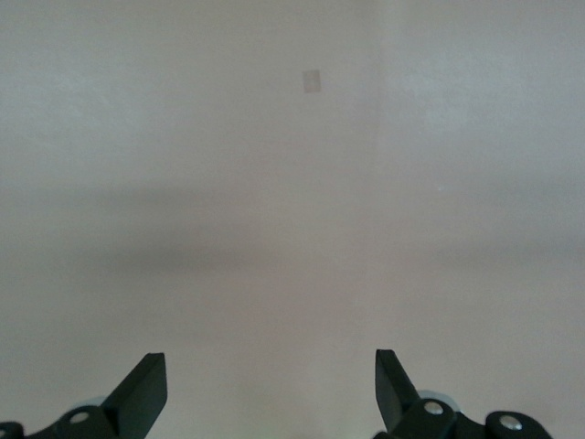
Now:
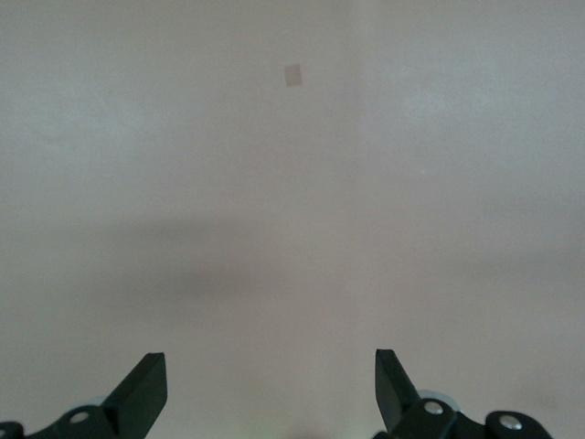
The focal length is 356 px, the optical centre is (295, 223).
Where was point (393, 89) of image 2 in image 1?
[415, 101]
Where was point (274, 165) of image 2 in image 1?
[287, 175]
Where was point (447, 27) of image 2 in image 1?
[476, 39]
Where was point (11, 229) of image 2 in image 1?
[0, 230]
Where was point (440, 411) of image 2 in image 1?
on the gripper
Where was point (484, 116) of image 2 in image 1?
[506, 134]
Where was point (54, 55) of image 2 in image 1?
[50, 44]
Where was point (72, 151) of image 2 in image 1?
[69, 150]
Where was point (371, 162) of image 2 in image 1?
[388, 175]
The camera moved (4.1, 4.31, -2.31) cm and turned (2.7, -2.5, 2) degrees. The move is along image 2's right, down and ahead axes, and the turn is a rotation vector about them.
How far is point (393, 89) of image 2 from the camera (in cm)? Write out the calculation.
Match in image 1: (415, 101)
Lens distortion: small
Corrected for the turn = (415, 101) rotated by (-2.7, 2.5, -2) degrees = (427, 113)
Disparity in x = 427 − 393 = 34 px
Pixels from centre = 427 − 295 = 132 px
Depth = (focal length × move right − pixels from centre × move ahead) / disparity = (356 × 4.1 − 132 × (-2.31)) / 34 = (1459.6 − (-304.92)) / 34 = 1764.52 / 34 = 51.9 cm
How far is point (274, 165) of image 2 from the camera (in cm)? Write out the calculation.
Match in image 1: (287, 175)
Lens distortion: small
Corrected for the turn = (287, 175) rotated by (-2.7, 2.5, -2) degrees = (301, 192)
Disparity in x = 301 − 274 = 27 px
Pixels from centre = 301 − 295 = 6 px
Depth = (focal length × move right − pixels from centre × move ahead) / disparity = (356 × 4.1 − 6 × (-2.31)) / 27 = (1459.6 − (-13.86)) / 27 = 1473.46 / 27 = 54.6 cm
